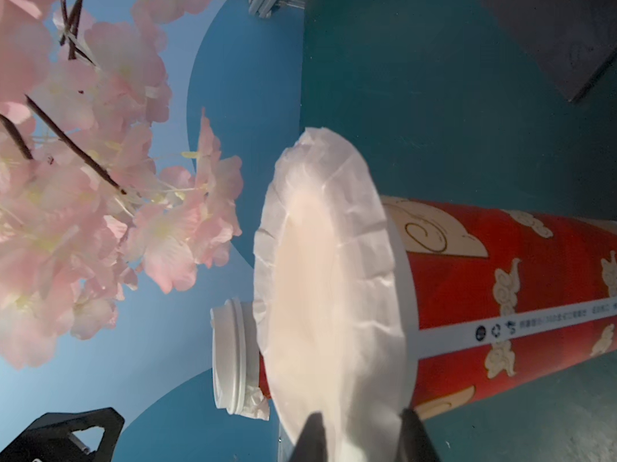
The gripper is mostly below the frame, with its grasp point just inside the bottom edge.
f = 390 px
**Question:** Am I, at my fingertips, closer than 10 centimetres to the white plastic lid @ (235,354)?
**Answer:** No

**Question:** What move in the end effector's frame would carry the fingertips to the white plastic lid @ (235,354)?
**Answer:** Left: 9.1 centimetres, down: 12.8 centimetres, forward: 16.6 centimetres

